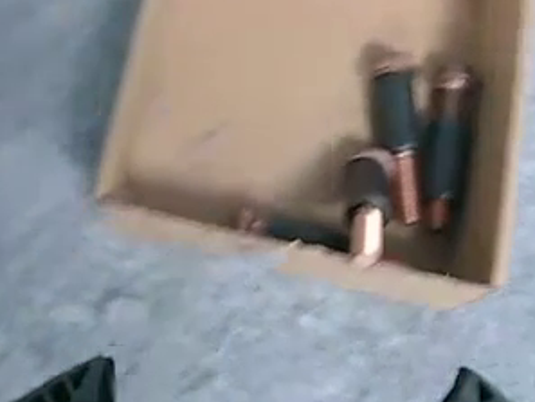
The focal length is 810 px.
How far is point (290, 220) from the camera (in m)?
0.344
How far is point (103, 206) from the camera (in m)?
0.299
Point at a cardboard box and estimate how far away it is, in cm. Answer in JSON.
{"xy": [267, 33], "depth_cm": 36.7}
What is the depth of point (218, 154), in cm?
35.1
